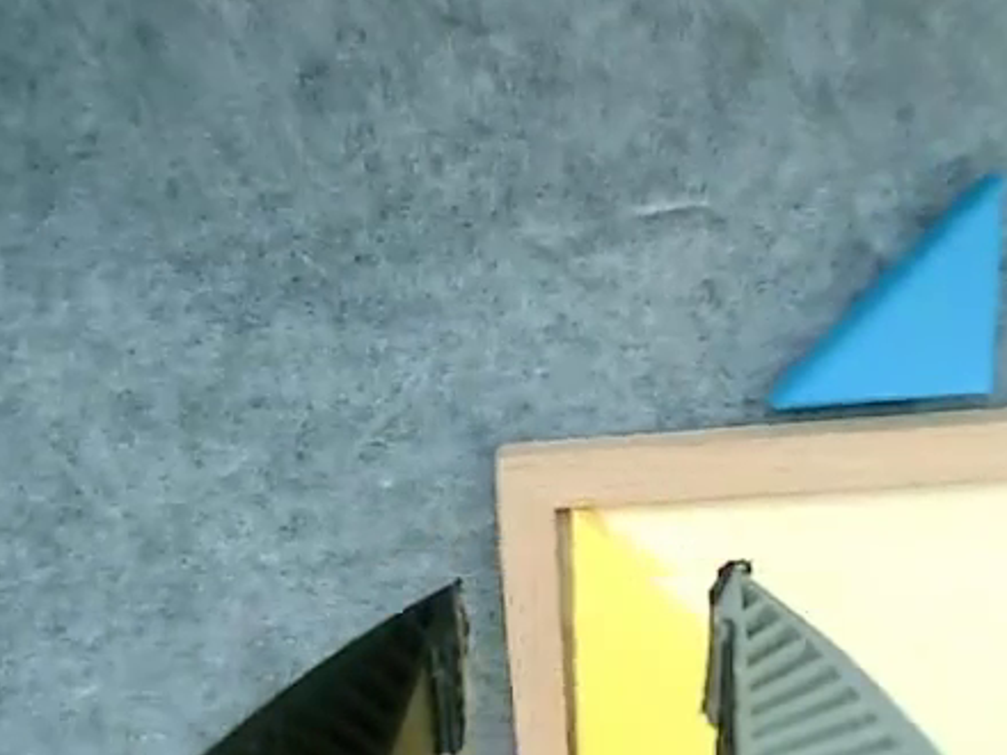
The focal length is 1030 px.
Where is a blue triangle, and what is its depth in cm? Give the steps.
Position in the image: (916, 339)
Edge pixels: (877, 280), (988, 392)
Apparent span = √((988 - 877)² + (392 - 280)²) = 158 px
Actual span ≈ 2.5 cm
Distance from the camera = focal length × actual span / apparent span = 1030 × 2.5 / 158 = 16.3 cm
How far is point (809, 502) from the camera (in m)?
0.177
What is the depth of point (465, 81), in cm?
16.0
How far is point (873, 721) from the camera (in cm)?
9.7
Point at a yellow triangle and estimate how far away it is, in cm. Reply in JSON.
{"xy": [641, 735], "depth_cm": 18.8}
